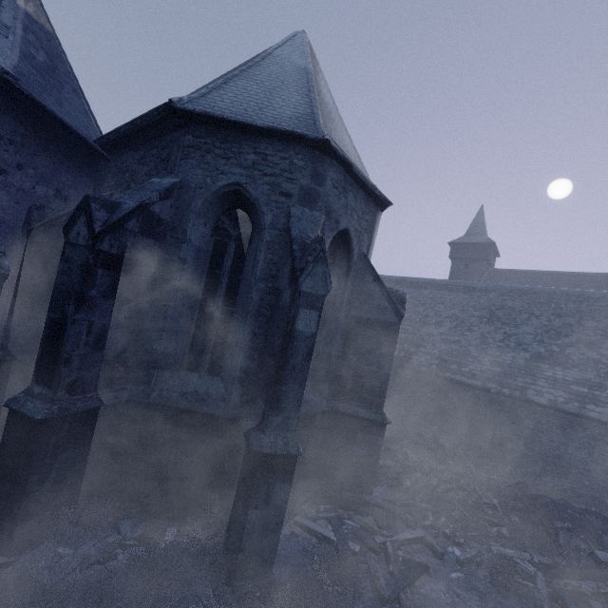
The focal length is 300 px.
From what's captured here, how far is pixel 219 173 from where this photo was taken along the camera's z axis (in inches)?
219

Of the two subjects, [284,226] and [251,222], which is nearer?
[284,226]

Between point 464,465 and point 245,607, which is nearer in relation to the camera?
point 245,607

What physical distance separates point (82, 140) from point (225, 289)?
505 centimetres

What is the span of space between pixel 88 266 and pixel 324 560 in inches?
242

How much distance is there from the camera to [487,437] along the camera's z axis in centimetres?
1363

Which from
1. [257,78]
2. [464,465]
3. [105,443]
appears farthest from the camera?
[464,465]

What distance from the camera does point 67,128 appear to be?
6.52m

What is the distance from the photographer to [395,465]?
8.84m

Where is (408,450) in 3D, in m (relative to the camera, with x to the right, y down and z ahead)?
(3.66, 5.17, 10.70)

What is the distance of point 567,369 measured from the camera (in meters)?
13.5

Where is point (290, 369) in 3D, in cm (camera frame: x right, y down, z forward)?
(-21, 99, 463)

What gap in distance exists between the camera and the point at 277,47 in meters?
7.80

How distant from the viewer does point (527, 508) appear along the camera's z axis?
834 cm

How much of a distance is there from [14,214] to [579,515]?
15.6 m

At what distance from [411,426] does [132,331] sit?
13931 mm

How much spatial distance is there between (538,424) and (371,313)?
35.0ft

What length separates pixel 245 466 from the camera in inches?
182

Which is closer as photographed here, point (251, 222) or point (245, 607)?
point (245, 607)

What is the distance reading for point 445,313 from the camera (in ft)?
62.6

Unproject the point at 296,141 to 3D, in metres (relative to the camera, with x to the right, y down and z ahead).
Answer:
(-0.13, -3.00, 5.60)

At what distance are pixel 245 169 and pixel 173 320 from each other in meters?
3.06

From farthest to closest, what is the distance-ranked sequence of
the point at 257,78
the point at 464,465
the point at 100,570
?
the point at 464,465 > the point at 257,78 > the point at 100,570
